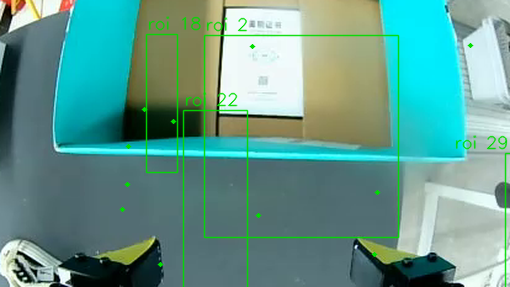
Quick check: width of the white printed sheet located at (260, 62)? 0.115 meters or so.
